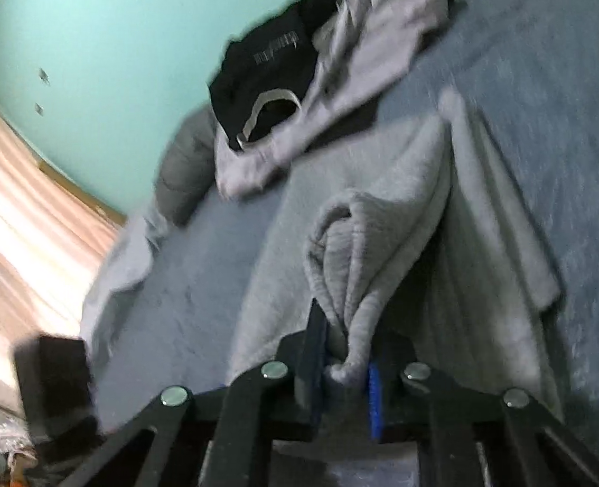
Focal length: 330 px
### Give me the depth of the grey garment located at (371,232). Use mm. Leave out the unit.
120

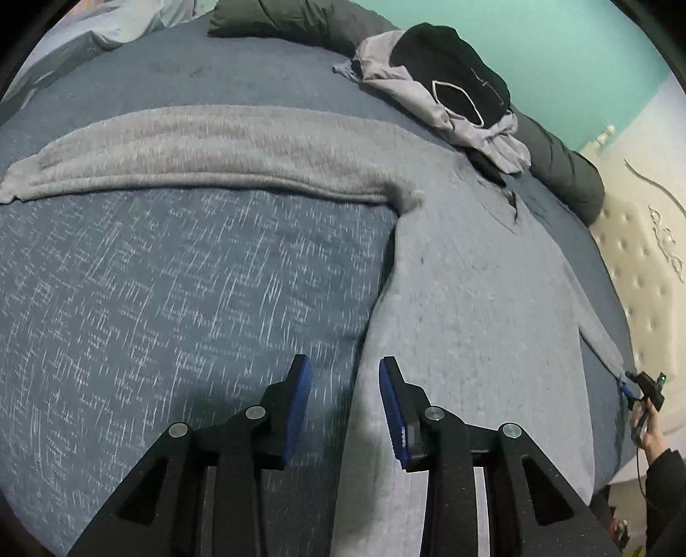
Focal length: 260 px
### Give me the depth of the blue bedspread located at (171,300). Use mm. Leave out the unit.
147

